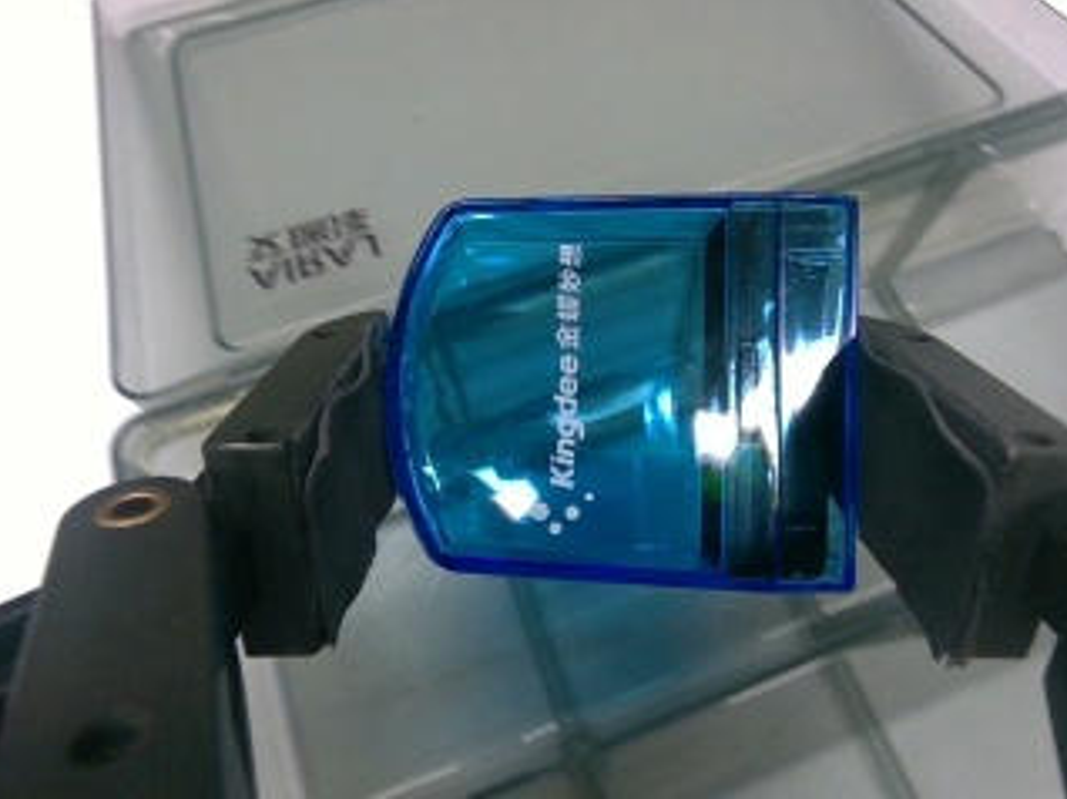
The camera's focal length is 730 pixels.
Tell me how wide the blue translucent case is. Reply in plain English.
A gripper closing on the blue translucent case needs an opening of about 0.055 m.
